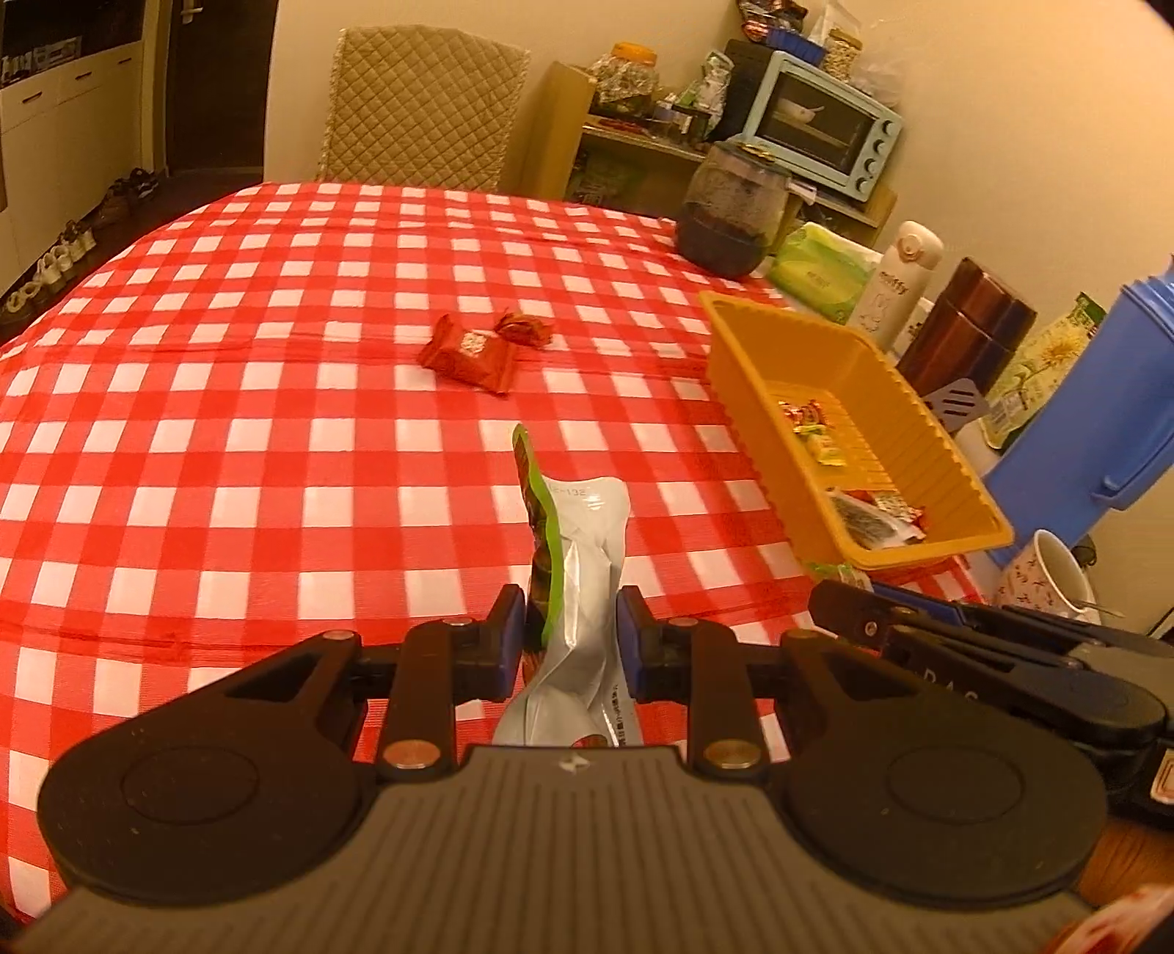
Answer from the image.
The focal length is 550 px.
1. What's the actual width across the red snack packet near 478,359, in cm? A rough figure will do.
4
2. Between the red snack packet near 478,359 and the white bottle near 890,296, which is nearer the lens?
red snack packet
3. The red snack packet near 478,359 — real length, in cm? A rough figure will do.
6
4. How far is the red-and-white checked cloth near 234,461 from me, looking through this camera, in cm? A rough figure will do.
28
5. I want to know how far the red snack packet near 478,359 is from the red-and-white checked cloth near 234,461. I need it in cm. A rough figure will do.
18
